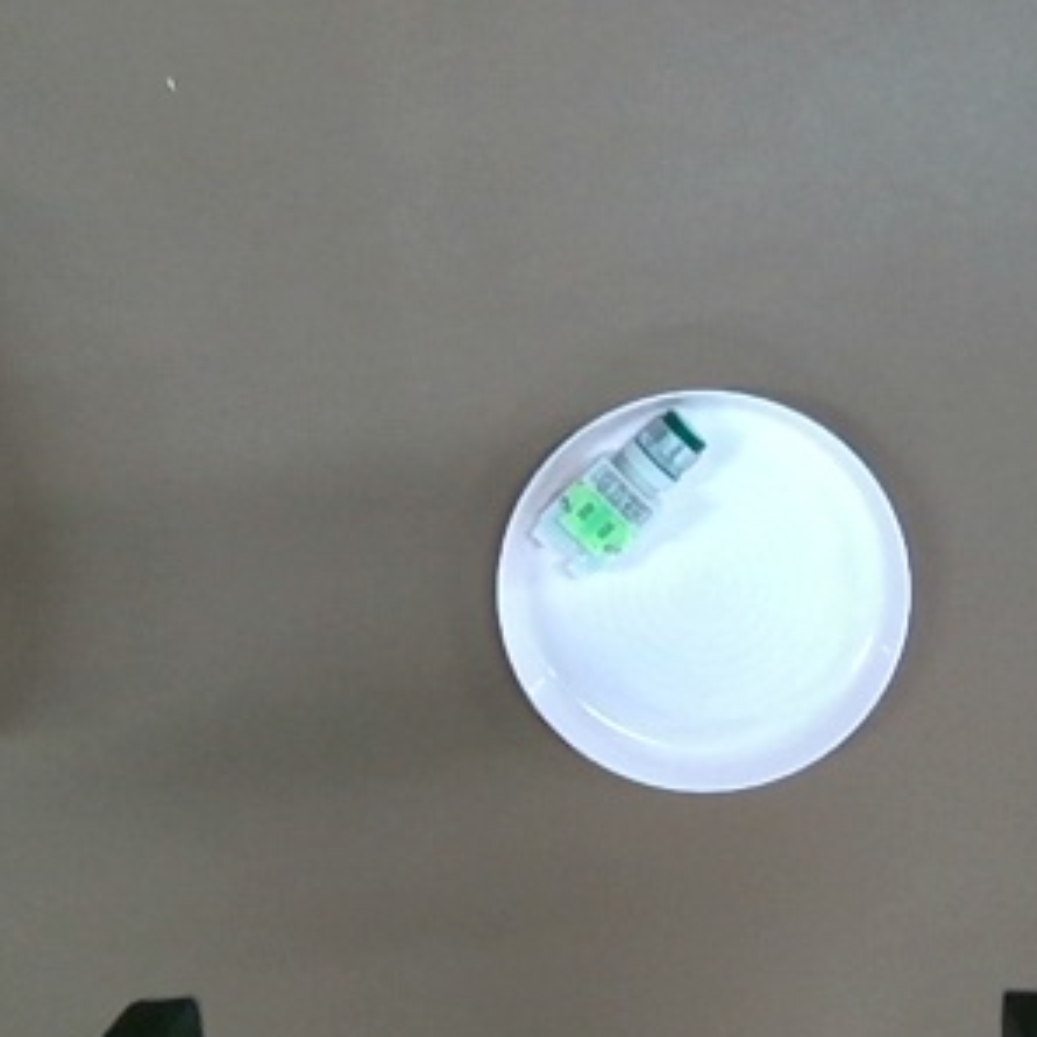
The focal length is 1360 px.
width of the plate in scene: 7.3 inches
